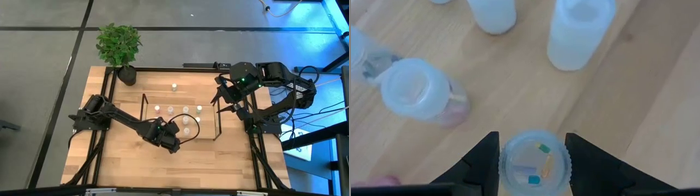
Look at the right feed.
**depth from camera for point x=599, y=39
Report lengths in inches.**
5.4 inches

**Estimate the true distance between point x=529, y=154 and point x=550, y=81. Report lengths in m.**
0.096 metres

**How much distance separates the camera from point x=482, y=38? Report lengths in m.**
0.187 metres

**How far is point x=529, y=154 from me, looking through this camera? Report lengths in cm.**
9.2 centimetres

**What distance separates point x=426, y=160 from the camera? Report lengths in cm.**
16.6 centimetres

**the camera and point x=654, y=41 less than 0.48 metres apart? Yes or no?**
yes

